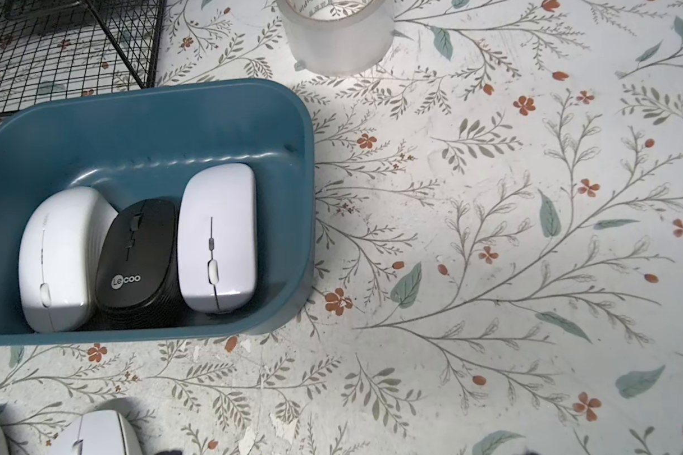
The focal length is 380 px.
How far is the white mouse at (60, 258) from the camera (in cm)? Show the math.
True size: about 5.7 cm
Edge pixels: (20, 249), (96, 267)
Apparent size = sqrt((96 - 20)^2 + (267 - 249)^2) = 78 px
Distance = focal length * true size / apparent size = 380 * 5.7 / 78 = 27.8 cm
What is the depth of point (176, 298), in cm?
26.2
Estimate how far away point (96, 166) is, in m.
0.32
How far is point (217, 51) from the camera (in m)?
0.36
